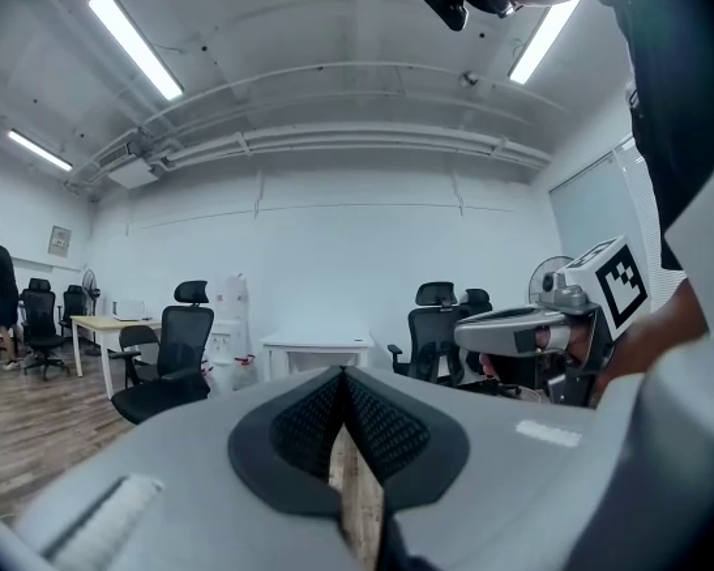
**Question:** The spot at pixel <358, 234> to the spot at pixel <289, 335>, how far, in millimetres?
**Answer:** 1239 millimetres

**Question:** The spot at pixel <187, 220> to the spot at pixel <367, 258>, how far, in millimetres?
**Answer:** 2412 millimetres

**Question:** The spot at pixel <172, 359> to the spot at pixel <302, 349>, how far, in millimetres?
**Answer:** 968 millimetres

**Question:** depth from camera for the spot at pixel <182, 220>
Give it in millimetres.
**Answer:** 1974 millimetres

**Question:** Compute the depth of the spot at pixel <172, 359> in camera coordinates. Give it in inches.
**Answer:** 40.0 inches

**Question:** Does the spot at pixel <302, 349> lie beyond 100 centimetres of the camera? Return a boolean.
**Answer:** True

